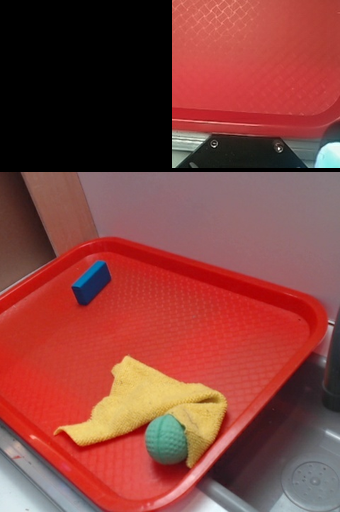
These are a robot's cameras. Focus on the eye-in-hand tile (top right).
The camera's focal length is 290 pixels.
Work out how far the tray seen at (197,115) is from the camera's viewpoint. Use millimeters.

About 276 mm.

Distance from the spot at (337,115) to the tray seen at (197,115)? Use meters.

About 0.133 m.

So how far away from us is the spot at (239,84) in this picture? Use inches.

About 11.4 in.

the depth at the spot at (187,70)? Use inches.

About 11.1 in.

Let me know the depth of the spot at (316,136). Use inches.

About 11.4 in.

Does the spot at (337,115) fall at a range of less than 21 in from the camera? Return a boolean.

True

